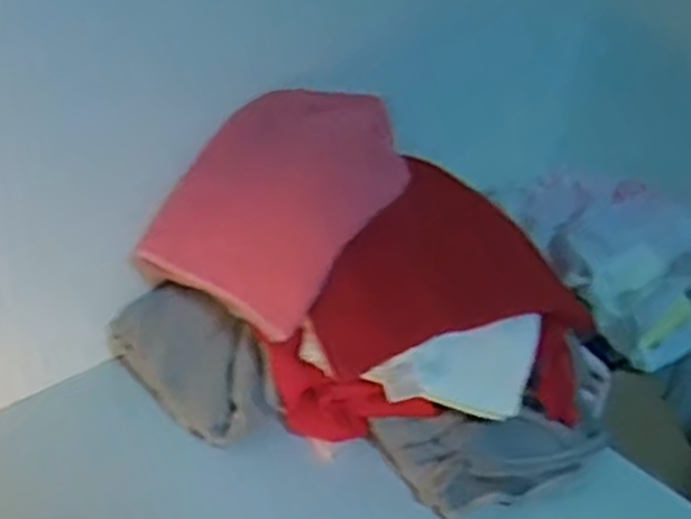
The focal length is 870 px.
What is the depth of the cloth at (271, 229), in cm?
76.6
